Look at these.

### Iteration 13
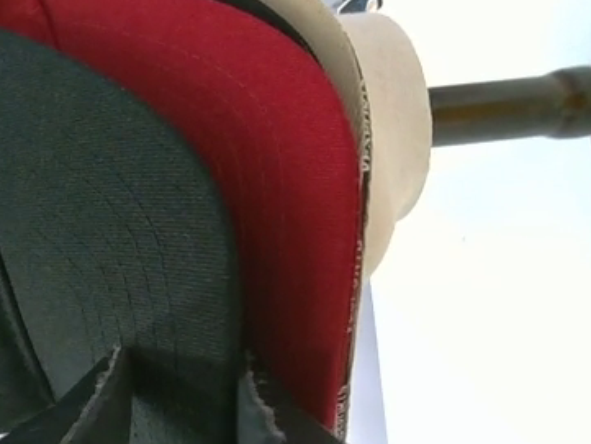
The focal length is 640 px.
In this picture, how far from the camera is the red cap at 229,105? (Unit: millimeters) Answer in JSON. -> {"answer_mm": 147}
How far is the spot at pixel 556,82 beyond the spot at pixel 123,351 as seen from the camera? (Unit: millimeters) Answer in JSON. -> {"answer_mm": 180}

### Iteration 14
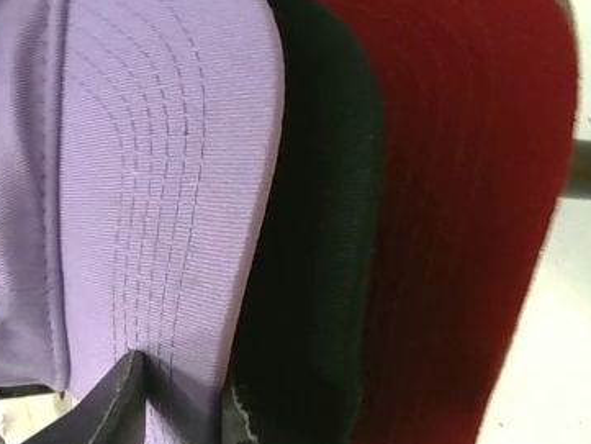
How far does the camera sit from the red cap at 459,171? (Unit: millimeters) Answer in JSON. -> {"answer_mm": 142}
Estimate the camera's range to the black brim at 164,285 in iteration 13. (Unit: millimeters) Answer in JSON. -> {"answer_mm": 135}
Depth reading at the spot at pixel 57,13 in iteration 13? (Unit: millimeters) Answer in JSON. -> {"answer_mm": 154}
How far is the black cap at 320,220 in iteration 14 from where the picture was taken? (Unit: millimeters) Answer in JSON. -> {"answer_mm": 125}
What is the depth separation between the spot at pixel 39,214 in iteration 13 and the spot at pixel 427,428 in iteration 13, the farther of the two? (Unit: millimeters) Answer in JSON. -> {"answer_mm": 578}
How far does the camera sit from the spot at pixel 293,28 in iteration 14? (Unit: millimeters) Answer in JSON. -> {"answer_mm": 129}
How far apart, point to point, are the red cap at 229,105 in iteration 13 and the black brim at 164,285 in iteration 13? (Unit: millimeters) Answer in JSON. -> {"answer_mm": 43}
